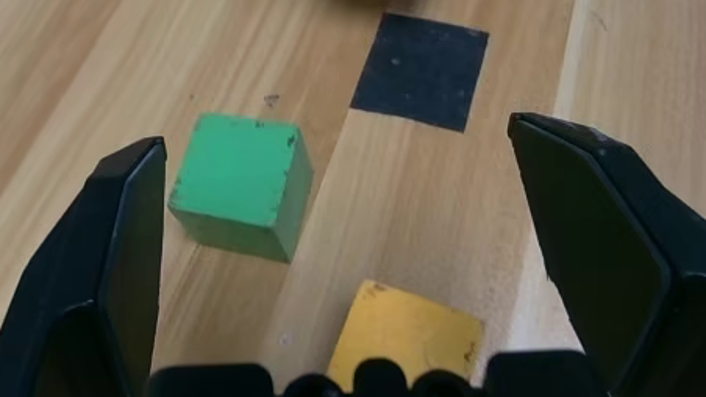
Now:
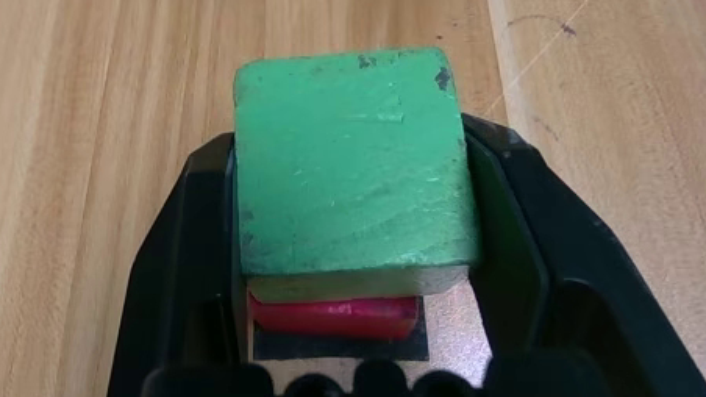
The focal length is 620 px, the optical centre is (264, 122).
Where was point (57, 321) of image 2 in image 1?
[232, 64]
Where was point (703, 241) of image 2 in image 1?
[696, 114]
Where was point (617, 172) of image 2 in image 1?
[645, 58]
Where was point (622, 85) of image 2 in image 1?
[672, 5]
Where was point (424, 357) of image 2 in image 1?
[461, 128]
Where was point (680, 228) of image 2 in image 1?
[680, 102]
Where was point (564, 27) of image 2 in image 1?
out of view
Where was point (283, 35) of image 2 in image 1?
out of view
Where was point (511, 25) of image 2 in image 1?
out of view
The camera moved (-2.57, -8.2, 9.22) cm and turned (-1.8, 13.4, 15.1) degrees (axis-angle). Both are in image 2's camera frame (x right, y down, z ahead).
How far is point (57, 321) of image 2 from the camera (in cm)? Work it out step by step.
In image 1: (232, 64)
Lens distortion: small
With the camera's turn undone = (232, 64) rotated by (1.8, -13.4, -15.1) degrees = (66, 72)
Shift in y = 72 - 321 = -249 px
Pixels from centre = 72 - 122 = -50 px
Depth = (focal length × move down - pixels from centre × move ahead) / shift = (620 × (-8.2) - (-50) × 9.22) / (-249) = (-5084 - (-461)) / (-249) = -4623 / (-249) = 18.6 cm
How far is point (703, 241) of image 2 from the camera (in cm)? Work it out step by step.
In image 1: (696, 114)
Lens distortion: small
With the camera's turn undone = (696, 114) rotated by (1.8, -13.4, -15.1) degrees = (493, 15)
Shift in y = 15 - 241 = -226 px
Pixels from centre = 15 - 122 = -107 px
Depth = (focal length × move down - pixels from centre × move ahead) / shift = (620 × (-8.2) - (-107) × 9.22) / (-226) = (-5084 - (-986.54)) / (-226) = -4097.46 / (-226) = 18.1 cm
